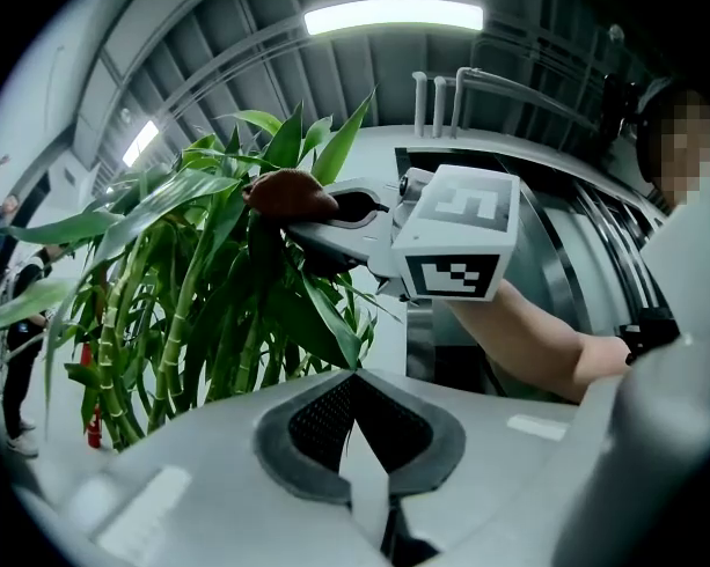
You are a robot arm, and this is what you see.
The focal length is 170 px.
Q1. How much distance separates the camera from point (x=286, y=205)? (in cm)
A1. 14.5

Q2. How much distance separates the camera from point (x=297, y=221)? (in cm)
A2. 16.4

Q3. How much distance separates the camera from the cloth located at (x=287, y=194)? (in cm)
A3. 13.9

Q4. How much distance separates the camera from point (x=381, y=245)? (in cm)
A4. 13.9

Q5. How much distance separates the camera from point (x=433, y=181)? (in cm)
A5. 11.5

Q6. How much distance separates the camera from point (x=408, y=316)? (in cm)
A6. 51.6

